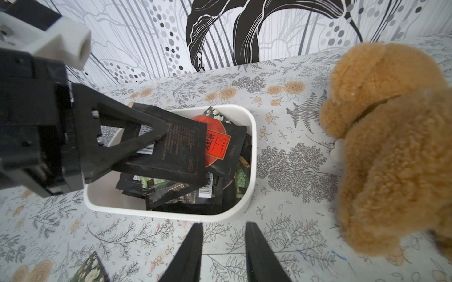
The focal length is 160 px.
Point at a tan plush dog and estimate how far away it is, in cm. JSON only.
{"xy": [386, 108], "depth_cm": 15.3}
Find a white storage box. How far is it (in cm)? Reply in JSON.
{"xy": [104, 199], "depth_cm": 23.5}
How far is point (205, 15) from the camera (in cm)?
38.9
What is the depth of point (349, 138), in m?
0.189
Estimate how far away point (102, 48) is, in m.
0.486
